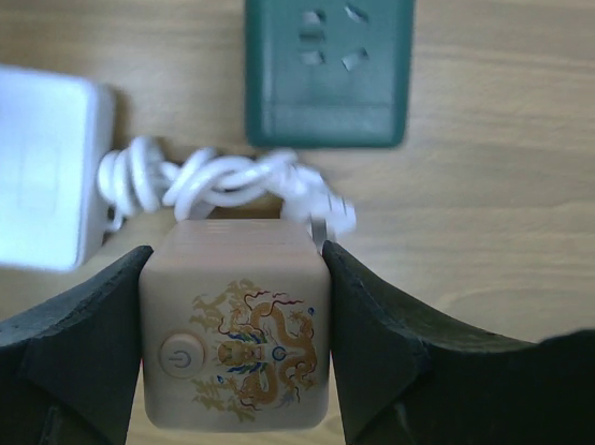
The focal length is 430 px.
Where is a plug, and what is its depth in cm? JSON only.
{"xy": [329, 36], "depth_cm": 15.2}
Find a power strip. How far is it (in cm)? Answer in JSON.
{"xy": [9, 143], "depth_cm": 16.3}
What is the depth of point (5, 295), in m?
0.20
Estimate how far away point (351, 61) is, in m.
0.15
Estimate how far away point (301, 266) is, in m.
0.12
